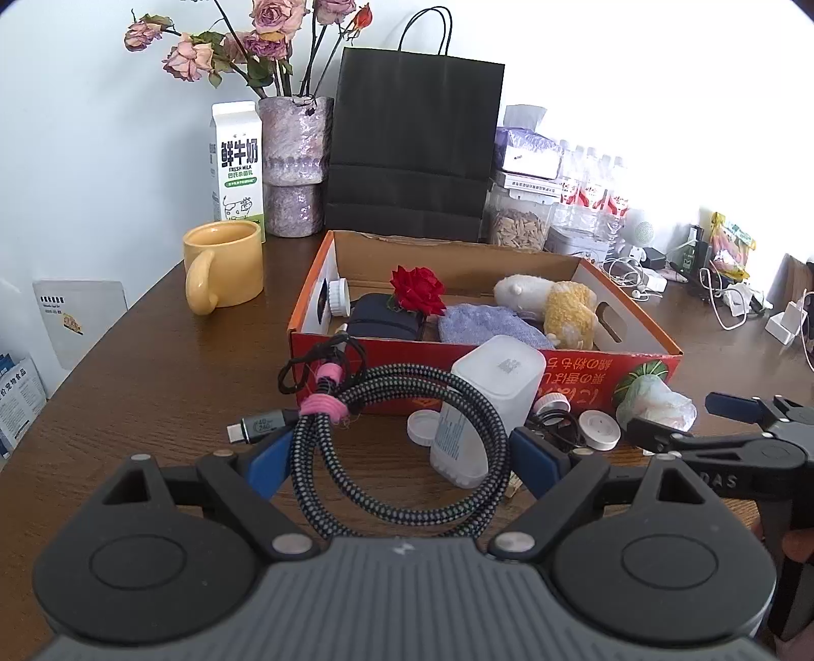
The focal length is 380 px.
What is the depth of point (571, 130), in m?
0.597
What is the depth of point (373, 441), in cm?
26.1
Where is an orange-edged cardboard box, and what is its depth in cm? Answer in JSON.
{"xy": [629, 342], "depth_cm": 34.4}
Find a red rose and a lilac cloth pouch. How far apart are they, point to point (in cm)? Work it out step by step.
Red rose: pixel (419, 290), depth ≈ 34.5 cm
Lilac cloth pouch: pixel (464, 324), depth ≈ 37.4 cm
Difference across the image ≈ 5.5 cm
Depth difference = 37.4 − 34.5 = 2.9 cm
Distance = √(difference across the image² + depth difference²) = √(5.5² + 2.9²) = 6.2 cm
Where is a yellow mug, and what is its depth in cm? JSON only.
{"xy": [224, 251], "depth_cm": 35.7}
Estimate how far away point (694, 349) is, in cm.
43.1
